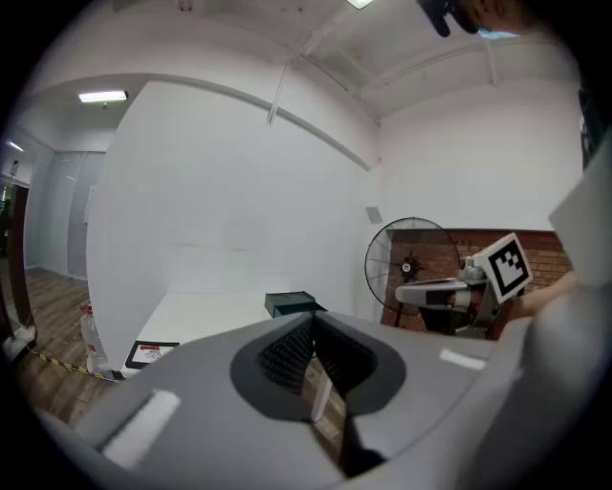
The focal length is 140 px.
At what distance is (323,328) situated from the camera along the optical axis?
0.302 feet

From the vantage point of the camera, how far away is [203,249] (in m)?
0.691

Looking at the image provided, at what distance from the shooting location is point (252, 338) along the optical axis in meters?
0.068

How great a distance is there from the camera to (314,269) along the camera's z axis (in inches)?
45.15

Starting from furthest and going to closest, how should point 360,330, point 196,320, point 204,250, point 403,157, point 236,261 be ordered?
point 403,157, point 236,261, point 204,250, point 196,320, point 360,330

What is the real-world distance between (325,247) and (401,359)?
1.165 metres

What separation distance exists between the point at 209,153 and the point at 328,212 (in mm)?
960

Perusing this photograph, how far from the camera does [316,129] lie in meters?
1.040

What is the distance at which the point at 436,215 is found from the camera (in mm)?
1103

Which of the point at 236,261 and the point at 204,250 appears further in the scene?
the point at 236,261

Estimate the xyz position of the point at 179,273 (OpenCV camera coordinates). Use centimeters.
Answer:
(-68.7, 15.4, 61.5)

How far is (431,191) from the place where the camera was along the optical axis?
1.145 metres

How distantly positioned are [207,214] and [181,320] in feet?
1.769

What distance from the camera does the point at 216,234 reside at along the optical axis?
73.0 cm

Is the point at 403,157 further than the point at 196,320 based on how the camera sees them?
Yes

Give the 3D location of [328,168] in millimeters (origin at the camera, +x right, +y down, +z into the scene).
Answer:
(185, -672, 1186)

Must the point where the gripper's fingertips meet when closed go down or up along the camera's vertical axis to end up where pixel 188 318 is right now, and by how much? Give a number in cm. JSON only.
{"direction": "down", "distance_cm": 24.8}

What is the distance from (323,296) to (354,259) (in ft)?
1.653

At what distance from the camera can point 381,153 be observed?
159.3 cm

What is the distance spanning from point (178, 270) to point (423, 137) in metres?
2.579

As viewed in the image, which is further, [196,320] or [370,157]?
[370,157]

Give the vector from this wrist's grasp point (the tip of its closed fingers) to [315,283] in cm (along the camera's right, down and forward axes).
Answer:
(5.3, 27.0, 105.1)

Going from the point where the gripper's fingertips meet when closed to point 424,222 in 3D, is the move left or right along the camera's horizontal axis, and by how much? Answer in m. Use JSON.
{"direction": "right", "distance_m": 0.912}

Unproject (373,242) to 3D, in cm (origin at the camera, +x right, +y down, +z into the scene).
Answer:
(58.7, -1.8, 122.1)

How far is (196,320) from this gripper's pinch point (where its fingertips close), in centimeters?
63.2

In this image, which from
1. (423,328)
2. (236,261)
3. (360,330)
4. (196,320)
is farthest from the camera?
(423,328)

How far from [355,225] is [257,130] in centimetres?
119.1
